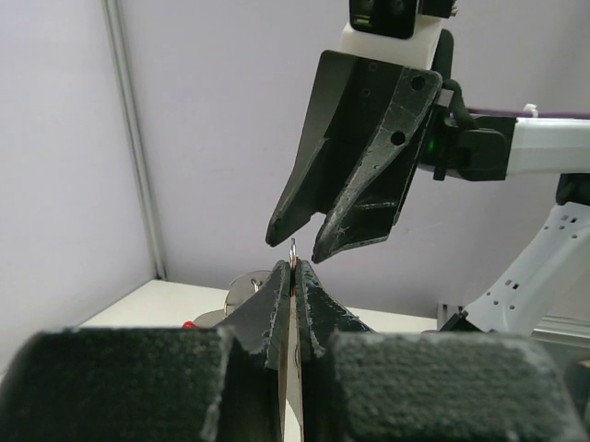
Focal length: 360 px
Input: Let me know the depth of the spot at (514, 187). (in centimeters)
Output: Approx. 64.1 centimeters.
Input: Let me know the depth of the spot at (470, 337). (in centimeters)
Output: Approx. 3.4 centimeters.
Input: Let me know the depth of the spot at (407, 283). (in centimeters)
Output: Approx. 77.2 centimeters.
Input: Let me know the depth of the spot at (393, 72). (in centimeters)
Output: Approx. 21.1 centimeters.
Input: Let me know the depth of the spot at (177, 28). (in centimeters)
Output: Approx. 76.0 centimeters.
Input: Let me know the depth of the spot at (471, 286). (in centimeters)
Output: Approx. 72.6 centimeters.
